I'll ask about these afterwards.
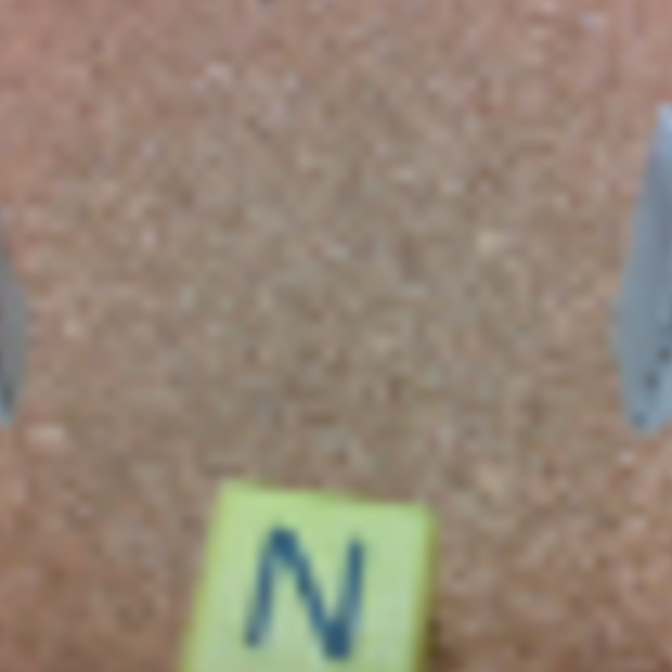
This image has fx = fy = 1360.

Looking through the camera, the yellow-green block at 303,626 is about 8 in away.
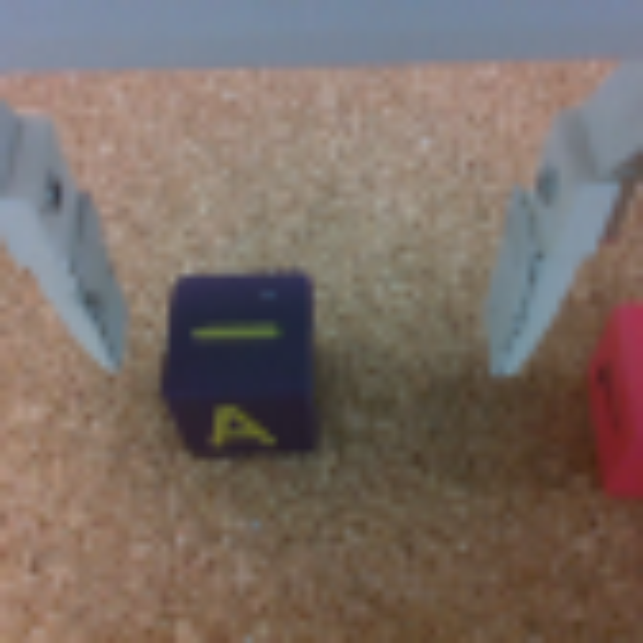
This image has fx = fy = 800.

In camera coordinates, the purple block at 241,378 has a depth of 7 in.
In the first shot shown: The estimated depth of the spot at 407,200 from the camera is 11 in.
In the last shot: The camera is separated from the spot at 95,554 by 8 in.
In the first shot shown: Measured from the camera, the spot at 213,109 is 12 in away.
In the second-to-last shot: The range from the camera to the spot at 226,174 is 12 in.
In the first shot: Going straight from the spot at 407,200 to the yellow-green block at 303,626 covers 5 in.
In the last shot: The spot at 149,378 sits 9 in from the camera.
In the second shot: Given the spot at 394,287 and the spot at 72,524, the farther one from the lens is the spot at 394,287.
